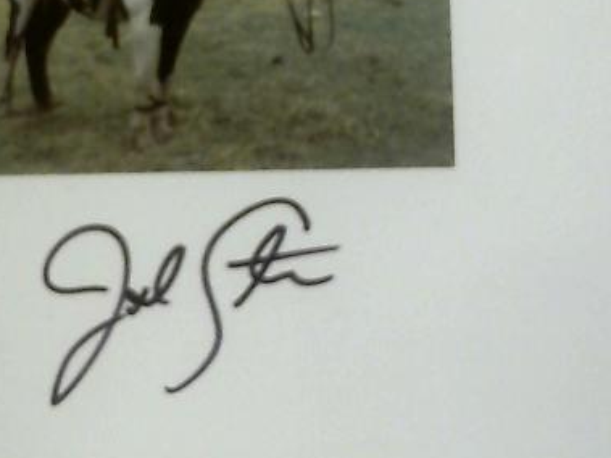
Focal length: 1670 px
How far would I have to move to get from the black ink signature seen at (166,281) to the spot at (513,253) in a straight line (mm)? Tell me briefly. 99 millimeters
Give me the range from the camera to the black ink signature seen at (166,281). I need it in mm. Tell me briefly. Looks like 476 millimeters.
Tell me the distance from the viewpoint to the spot at (513,253). I need it in mm. Tell me briefly. Maybe 473 millimeters.
How much distance separates the camera from the spot at (537,376) (mm)? Tell me briefly. I'd say 470 millimeters.
Camera distance of the spot at (194,33) (mm)? Tell me briefly. 483 millimeters, roughly.
How far back from the lens is the spot at (357,268) (mm)? Tell me briefly. It's 474 millimeters away.
How far is the spot at (537,376) located from the spot at (194,33) (mm)? Tell me briefly. About 138 millimeters, straight-line.
